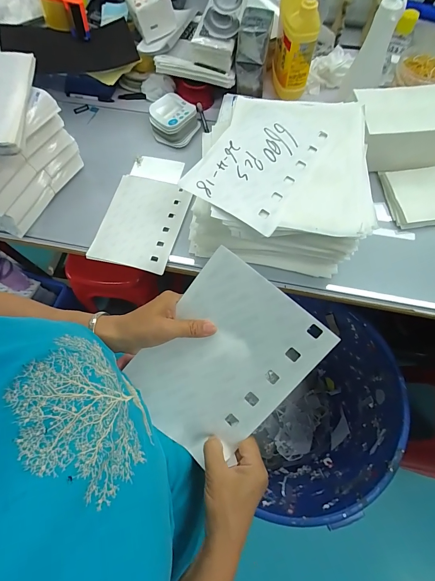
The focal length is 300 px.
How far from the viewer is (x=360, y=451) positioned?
75.6 centimetres

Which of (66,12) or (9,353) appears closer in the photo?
(9,353)

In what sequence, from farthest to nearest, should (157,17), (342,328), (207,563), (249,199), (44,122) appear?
(342,328) > (157,17) > (44,122) > (249,199) > (207,563)

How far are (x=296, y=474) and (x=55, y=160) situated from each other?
1.020m

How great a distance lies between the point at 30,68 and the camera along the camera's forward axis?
52.8 centimetres

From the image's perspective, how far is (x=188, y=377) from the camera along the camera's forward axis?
36.4 cm

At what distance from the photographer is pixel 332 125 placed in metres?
0.499

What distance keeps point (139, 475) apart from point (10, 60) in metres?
0.703

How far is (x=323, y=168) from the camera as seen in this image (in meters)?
0.472

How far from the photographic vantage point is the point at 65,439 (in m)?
0.222

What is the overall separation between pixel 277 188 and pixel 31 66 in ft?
1.622

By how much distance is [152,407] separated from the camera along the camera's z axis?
1.195 feet

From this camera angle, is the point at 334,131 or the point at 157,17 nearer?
the point at 334,131

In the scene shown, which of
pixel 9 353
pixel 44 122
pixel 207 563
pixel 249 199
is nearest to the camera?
pixel 9 353

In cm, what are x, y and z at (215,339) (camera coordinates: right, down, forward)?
(-0.3, 5.9, 35.9)

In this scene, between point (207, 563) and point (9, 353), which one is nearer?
point (9, 353)

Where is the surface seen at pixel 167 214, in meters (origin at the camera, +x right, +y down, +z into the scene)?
(-0.110, -0.167, 0.650)

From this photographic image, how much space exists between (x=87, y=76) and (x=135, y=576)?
2.891 feet

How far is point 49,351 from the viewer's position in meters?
0.245

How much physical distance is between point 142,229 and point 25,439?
19.45 inches

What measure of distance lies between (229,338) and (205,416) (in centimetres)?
10.3

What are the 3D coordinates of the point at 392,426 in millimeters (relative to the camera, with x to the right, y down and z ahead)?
(403, 311, 683)

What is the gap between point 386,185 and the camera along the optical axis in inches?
26.27
